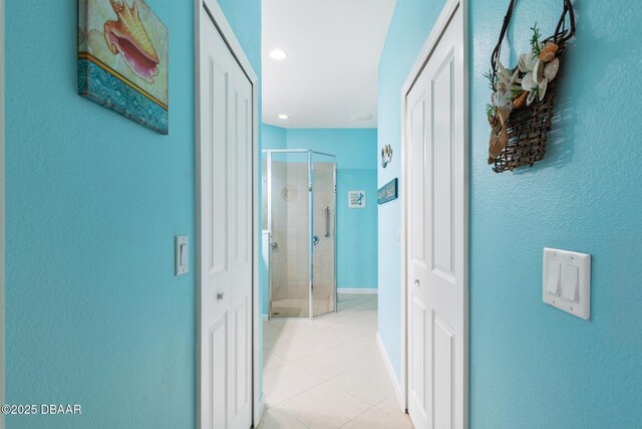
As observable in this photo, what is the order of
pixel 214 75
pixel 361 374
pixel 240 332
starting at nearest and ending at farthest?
pixel 214 75 → pixel 240 332 → pixel 361 374

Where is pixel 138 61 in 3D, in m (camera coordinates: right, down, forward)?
(-0.43, -0.36, 0.74)

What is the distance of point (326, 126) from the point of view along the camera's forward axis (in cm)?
491

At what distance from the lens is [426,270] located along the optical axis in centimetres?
157

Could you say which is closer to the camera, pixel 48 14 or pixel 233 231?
pixel 48 14

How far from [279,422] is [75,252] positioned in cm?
174

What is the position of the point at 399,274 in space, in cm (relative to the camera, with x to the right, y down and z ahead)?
(54, 41, 217)

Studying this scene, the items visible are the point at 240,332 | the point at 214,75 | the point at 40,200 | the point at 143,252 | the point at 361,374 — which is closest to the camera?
the point at 40,200

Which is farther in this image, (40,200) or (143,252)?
(143,252)

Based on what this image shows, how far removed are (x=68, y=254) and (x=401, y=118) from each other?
6.22 feet

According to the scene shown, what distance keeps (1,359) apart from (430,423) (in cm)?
164

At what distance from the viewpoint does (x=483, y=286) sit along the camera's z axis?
3.30 feet

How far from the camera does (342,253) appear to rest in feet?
16.9

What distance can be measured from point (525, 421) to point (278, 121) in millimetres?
4391

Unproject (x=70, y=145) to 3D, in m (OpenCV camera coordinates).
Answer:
(-0.45, -0.13, 0.57)

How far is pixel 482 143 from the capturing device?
100cm

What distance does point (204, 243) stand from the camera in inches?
45.1

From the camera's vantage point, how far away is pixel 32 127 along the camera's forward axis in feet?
1.63

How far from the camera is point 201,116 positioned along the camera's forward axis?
3.64ft

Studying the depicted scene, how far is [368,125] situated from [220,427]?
4.35 meters

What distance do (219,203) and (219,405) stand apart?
0.83 m

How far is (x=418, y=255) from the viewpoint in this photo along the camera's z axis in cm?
173

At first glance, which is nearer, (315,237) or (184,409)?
(184,409)
